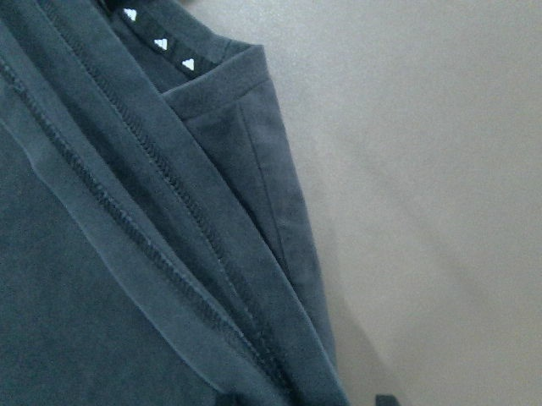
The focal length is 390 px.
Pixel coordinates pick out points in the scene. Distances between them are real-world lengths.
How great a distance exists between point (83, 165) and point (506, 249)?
0.181m

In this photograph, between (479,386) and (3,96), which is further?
(3,96)

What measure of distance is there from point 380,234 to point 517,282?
58 millimetres

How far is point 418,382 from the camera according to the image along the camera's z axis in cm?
15.7

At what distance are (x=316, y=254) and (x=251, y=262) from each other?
0.027 meters

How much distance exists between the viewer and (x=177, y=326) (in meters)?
0.158

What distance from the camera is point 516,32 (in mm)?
173

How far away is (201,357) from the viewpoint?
6.12 inches

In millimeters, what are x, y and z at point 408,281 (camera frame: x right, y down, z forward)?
(57, 33, 163)

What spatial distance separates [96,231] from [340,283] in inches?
4.18

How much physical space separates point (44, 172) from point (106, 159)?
31 millimetres

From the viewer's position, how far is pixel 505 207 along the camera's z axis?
16.3 cm

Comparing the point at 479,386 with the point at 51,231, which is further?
the point at 51,231

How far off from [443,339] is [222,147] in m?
0.120

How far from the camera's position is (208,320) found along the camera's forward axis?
0.156 metres

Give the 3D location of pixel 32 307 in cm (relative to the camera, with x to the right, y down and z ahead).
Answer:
(-10.4, 4.6, 16.9)

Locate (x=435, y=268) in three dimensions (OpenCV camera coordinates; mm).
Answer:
(68, 28, 162)

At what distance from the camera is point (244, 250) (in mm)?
160

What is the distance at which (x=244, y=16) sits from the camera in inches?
7.32

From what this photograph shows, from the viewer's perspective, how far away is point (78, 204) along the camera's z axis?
0.555ft
